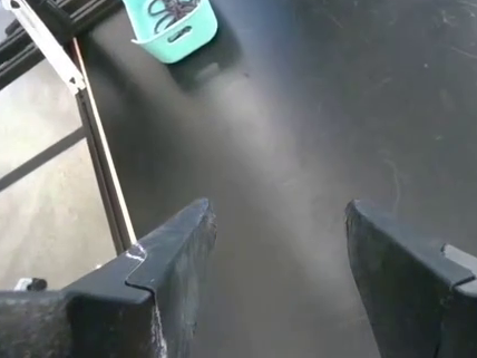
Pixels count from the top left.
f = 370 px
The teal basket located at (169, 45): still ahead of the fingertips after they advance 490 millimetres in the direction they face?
No
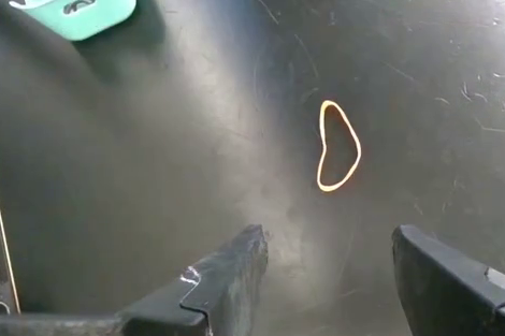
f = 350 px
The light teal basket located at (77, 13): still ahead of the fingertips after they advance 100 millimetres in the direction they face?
Yes
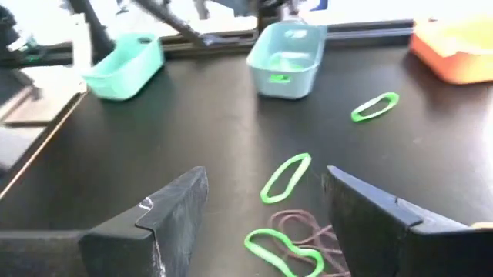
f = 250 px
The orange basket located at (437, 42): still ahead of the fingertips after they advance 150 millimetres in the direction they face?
Yes
